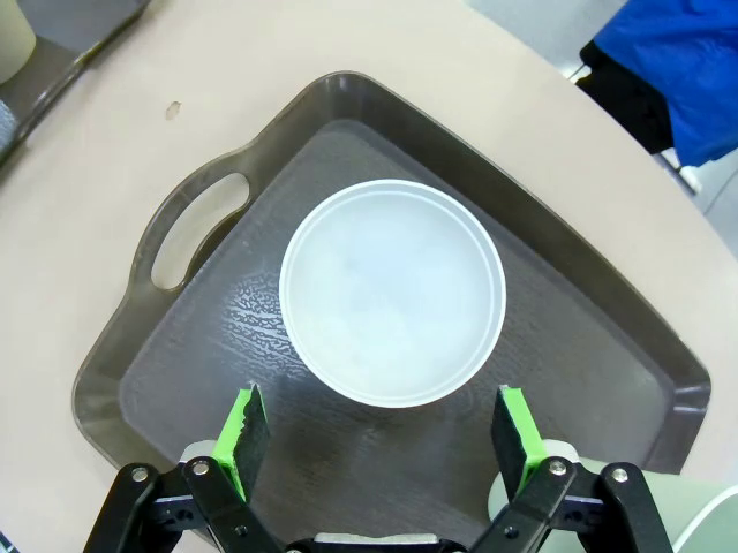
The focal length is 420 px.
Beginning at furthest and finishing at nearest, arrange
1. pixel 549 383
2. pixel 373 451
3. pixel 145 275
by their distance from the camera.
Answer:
pixel 549 383 > pixel 373 451 > pixel 145 275

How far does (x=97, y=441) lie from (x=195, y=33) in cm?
30.4

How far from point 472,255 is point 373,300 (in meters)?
0.063

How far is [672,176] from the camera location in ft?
4.066

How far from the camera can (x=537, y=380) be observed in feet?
0.847

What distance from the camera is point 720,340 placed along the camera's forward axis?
0.295 metres

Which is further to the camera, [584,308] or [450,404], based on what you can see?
[584,308]

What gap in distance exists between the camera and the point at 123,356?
220 mm

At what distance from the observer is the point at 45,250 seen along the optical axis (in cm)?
23.1

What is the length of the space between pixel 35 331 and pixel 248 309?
0.535ft

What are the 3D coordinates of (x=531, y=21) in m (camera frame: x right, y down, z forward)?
(0.584, -0.990, 1.266)

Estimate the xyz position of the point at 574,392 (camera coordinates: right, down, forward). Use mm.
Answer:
(139, 74, 261)

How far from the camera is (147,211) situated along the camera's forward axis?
246 millimetres

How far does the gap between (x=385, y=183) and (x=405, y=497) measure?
0.185 m

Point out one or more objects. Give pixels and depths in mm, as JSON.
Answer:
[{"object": "white bowl", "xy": [392, 294], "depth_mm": 246}, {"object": "pale green vessel", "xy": [698, 512], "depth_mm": 98}]

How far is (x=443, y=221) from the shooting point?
0.722 ft

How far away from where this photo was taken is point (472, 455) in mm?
245

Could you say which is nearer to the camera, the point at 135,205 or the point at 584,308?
the point at 135,205
